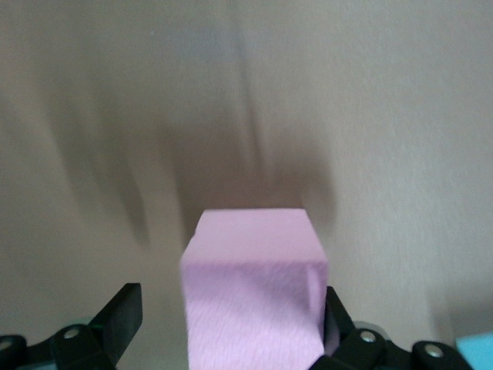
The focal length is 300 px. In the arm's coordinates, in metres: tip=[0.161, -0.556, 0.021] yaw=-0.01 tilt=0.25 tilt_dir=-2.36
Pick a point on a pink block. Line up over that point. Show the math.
Pink block: pixel (254, 297)
Where the gripper would land: (230, 301)
Gap right in the picture ≈ 0.020 m
Gap up in the picture ≈ 0.027 m
Picture right, in the arm's axes = (cos(yaw), sin(yaw)) = (cos(-0.01), sin(-0.01)) = (1.000, -0.010)
Picture up, in the arm's axes = (-sin(yaw), cos(yaw)) = (0.010, 1.000)
Move = gap right × picture right + gap up × picture up = 0.020 × (1.000, -0.010) + 0.027 × (0.010, 1.000) = (0.020, 0.027) m
New position = tip + move = (0.161, -0.556) + (0.020, 0.027) = (0.181, -0.529) m
Length of the move = √(0.020² + 0.027²) = 0.034 m
Lined up before moving (within 0.02 m)? 0.034 ≥ 0.02, so no
